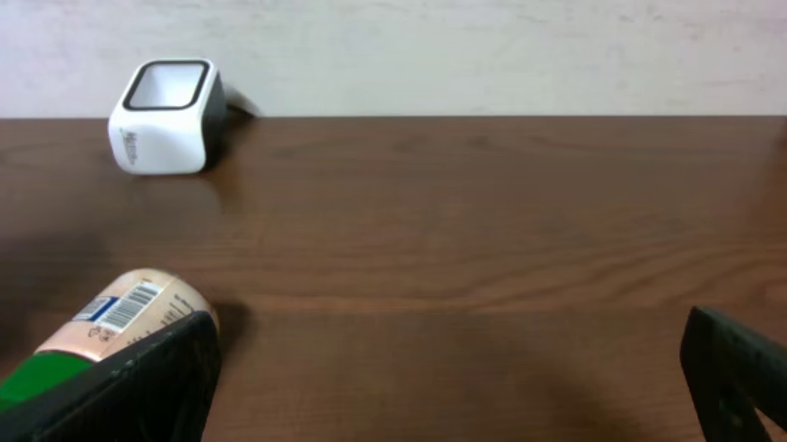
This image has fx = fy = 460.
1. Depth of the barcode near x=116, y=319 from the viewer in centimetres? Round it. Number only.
22
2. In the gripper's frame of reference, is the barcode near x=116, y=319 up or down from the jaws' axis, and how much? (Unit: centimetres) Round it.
8 down
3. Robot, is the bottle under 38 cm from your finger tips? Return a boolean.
True
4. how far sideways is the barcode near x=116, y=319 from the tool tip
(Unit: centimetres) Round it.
16 to the left
